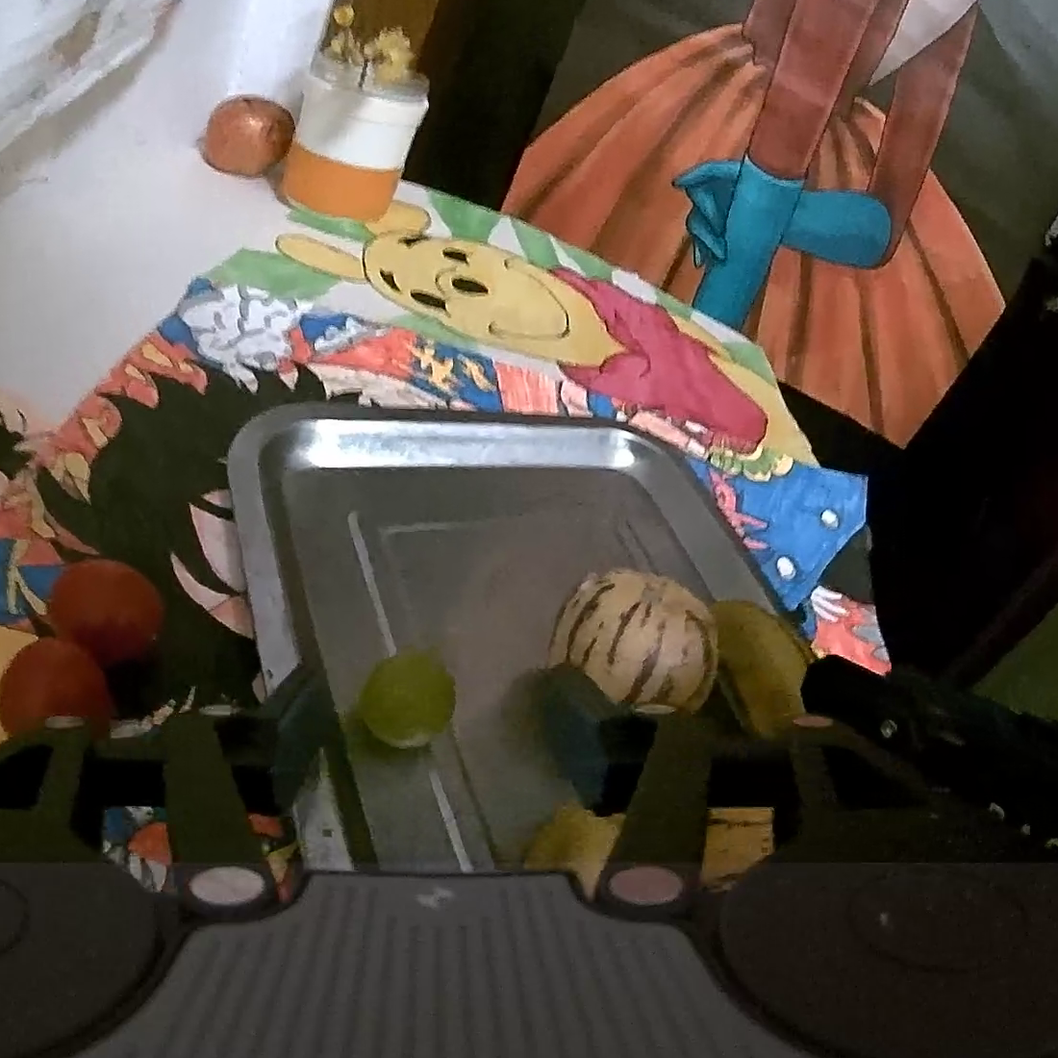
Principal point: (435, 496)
Input: Camera-frame coordinates of the orange-and-white jar (x right, y down, z forward), in m?
Output: [-0.049, -0.231, 0.416]
Input: Where would the striped round melon be in the camera's coordinate system (x right, y down, z forward)? Give x, y, z in m.
Output: [0.054, 0.037, 0.189]
